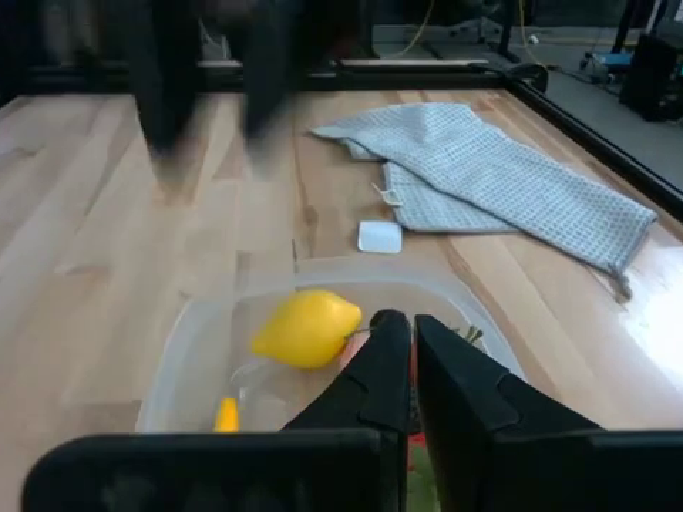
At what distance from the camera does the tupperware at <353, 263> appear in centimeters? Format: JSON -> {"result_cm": 36.6}
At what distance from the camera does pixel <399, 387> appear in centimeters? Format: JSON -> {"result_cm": 7.0}
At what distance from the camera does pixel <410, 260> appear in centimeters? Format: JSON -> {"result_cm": 36.7}
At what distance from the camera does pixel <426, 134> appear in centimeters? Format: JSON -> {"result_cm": 53.7}
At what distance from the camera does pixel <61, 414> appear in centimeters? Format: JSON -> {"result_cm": 25.9}
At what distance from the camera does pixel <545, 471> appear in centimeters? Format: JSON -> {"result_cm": 4.1}
